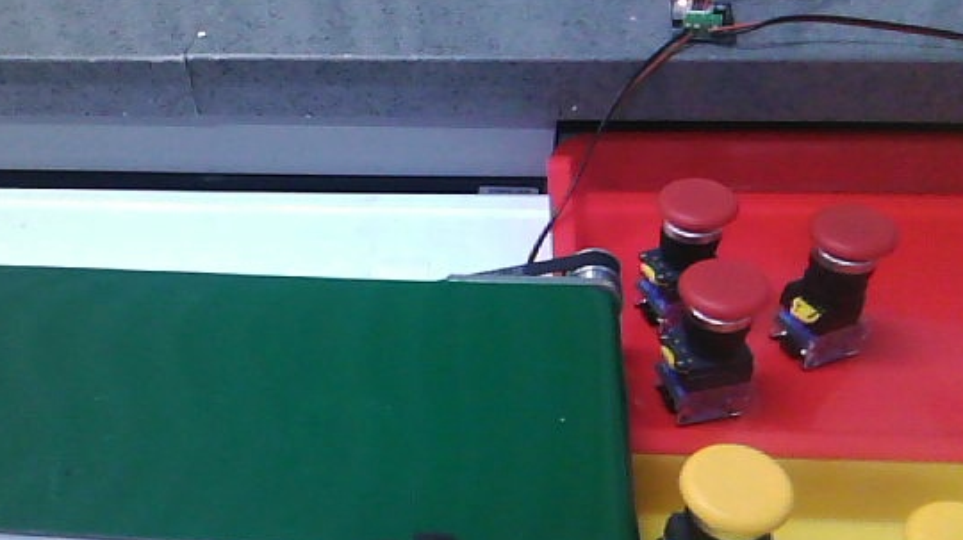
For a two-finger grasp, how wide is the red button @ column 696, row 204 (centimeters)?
3.6 cm
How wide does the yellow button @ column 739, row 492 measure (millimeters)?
37 mm
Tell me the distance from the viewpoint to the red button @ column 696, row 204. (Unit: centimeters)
42.0 cm
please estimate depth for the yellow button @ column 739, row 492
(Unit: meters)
0.303 m
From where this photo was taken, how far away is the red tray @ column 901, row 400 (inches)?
16.8 in
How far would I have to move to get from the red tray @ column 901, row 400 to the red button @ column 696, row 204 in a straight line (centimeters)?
13.7 cm
